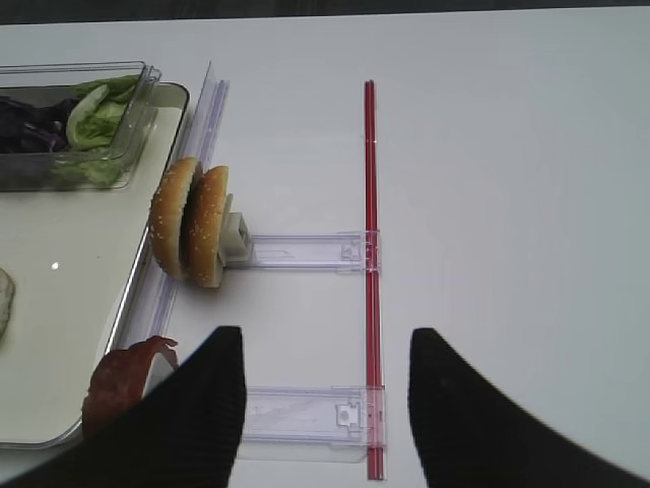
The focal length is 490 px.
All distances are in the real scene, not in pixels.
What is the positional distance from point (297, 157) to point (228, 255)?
0.12m

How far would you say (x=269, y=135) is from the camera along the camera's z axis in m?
0.45

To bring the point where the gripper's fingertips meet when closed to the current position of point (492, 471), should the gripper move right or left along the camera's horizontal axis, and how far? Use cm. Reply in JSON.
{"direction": "right", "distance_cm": 2.2}

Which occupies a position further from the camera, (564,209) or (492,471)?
(564,209)

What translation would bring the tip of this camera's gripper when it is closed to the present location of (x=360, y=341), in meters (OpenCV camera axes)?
(0.022, 0.050, 0.211)

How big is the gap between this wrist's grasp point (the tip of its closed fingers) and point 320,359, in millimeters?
214

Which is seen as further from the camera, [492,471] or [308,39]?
[308,39]

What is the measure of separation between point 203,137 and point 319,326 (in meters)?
0.21

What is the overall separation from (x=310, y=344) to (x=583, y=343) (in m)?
0.17

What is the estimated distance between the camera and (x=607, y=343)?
0.32m

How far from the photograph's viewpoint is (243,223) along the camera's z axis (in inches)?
13.79

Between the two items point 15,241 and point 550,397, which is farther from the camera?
point 15,241

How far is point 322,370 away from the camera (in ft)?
1.06

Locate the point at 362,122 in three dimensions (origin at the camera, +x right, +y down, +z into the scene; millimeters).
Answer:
(31, -96, 450)

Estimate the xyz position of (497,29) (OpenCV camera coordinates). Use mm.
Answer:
(178, -209, 525)

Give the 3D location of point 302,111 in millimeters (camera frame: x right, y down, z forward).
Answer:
(-24, -110, 464)

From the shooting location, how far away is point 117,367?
27.1 cm

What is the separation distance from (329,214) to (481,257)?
11.9 centimetres

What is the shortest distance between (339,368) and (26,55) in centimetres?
48.1

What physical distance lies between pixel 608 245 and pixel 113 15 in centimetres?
128.2

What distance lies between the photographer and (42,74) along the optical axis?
0.47m

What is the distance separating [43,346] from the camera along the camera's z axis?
34.4cm

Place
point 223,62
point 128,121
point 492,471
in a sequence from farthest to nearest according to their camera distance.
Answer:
point 223,62 → point 128,121 → point 492,471

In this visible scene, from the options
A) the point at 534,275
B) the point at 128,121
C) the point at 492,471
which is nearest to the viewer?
the point at 492,471

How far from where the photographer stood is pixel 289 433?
301 mm

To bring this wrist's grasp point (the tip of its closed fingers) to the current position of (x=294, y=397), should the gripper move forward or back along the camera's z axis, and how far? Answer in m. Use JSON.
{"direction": "forward", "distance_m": 0.191}

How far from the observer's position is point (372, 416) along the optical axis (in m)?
0.30
